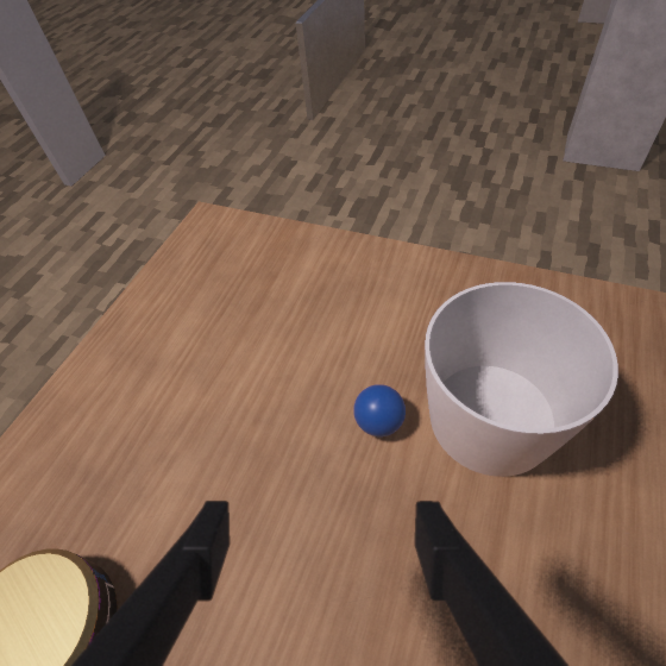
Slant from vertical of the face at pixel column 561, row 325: 5 deg
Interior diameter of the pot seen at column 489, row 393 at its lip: 4.4 inches
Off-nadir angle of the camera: 38 deg
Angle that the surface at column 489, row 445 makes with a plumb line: 6 deg
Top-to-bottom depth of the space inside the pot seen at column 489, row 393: 3.5 inches
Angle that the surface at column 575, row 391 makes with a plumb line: 7 deg
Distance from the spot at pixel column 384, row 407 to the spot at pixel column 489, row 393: 3.8 inches
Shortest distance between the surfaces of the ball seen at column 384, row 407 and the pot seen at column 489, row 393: 0.7 inches
